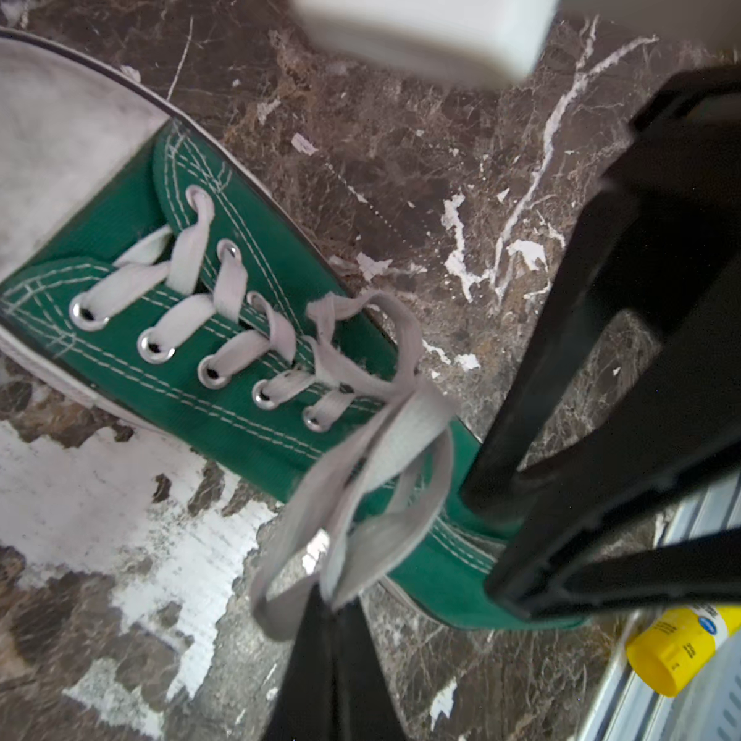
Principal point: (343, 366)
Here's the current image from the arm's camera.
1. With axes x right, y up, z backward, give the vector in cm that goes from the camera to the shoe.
[-6.4, 3.5, -11.4]
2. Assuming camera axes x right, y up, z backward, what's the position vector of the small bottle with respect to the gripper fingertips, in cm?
[18.7, -9.0, -12.8]
